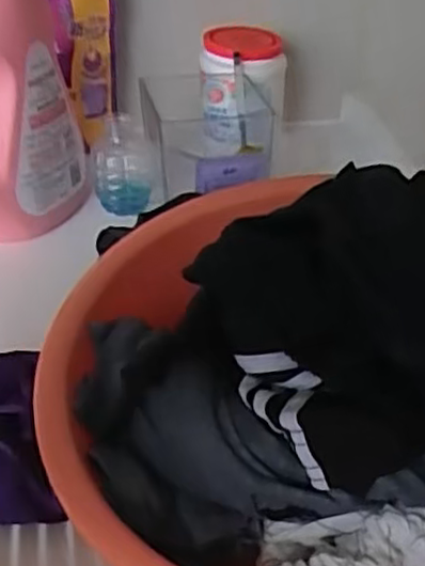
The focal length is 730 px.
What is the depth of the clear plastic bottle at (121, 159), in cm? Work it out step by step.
Edges: (121, 114), (128, 217)
Actual size ≈ 10.7 cm
Size in pixels = √((128 − 121)² + (217 − 114)²) = 103 px
Distance from the camera = focal length × actual size ÷ size in pixels = 730 × 10.7 ÷ 103 = 75.8 cm
